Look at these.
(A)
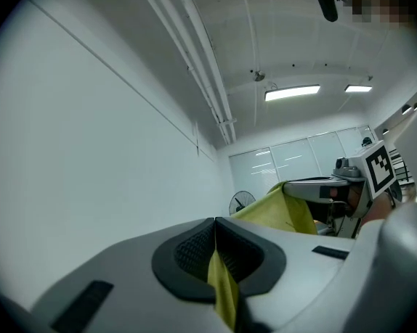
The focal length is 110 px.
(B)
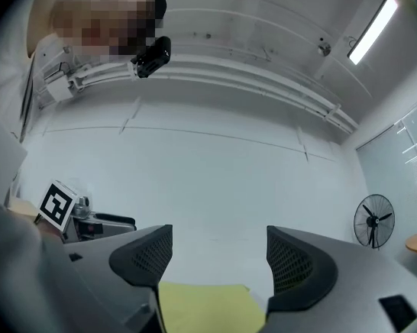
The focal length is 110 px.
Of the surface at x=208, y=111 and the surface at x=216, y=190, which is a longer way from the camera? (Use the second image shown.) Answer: the surface at x=208, y=111
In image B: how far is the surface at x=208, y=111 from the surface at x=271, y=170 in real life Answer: around 108 centimeters
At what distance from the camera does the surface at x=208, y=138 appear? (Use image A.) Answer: around 237 centimeters
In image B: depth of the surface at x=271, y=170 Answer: around 115 centimeters
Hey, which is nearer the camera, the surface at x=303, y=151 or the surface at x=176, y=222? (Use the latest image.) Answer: the surface at x=176, y=222
